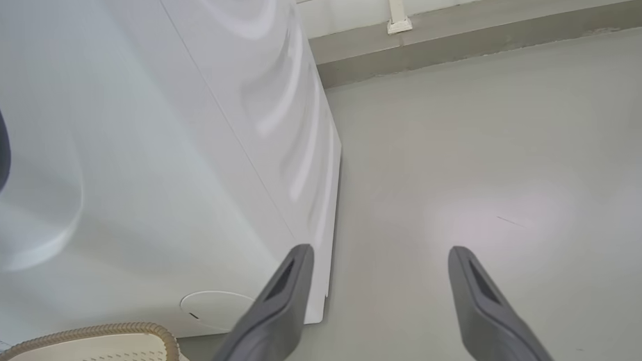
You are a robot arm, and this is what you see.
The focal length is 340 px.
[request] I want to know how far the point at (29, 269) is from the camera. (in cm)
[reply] 37.2
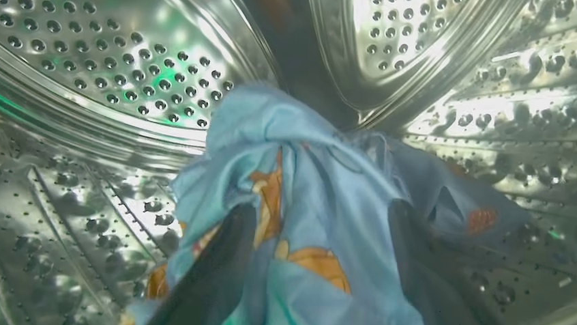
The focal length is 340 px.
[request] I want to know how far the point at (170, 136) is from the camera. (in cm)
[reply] 28.3
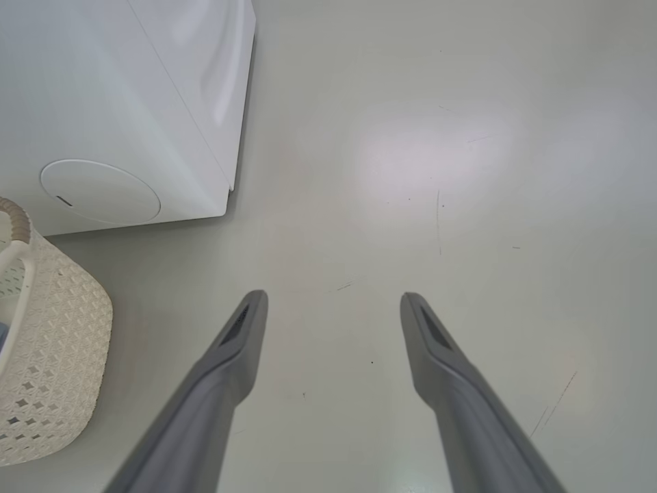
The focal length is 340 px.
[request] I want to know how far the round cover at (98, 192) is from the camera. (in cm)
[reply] 30.5
